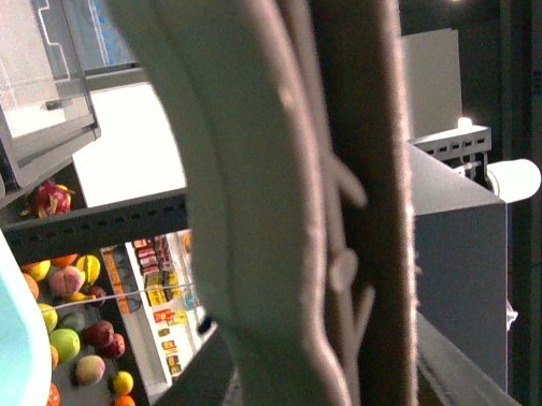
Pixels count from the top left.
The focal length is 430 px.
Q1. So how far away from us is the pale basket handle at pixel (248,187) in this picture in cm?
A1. approx. 5.4 centimeters

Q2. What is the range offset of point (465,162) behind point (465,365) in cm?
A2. approx. 68.5 centimeters

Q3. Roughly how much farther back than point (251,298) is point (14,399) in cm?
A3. approx. 14.2 centimeters

